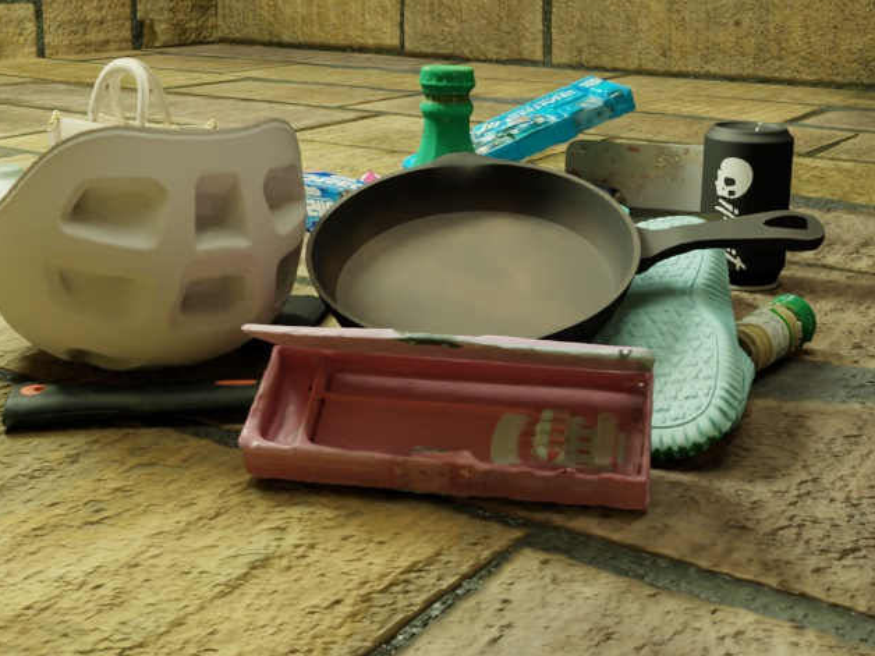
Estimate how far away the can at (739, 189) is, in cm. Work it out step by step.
Opposite edges: (751, 121), (743, 290)
True size ≈ 15.6 cm
Apparent size = √((751 - 743)² + (290 - 121)²) = 169 px
Focal length ≈ 1280 px
Depth = focal length · true size / apparent size = 1280 · 15.6 / 169 = 118.2 cm
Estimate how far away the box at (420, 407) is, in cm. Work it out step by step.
Opposite edges: (254, 399), (651, 431)
True size ≈ 22.5 cm
Apparent size = √((651 - 254)² + (431 - 399)²) = 398 px
Depth = focal length · true size / apparent size = 1280 · 22.5 / 398 = 72.4 cm
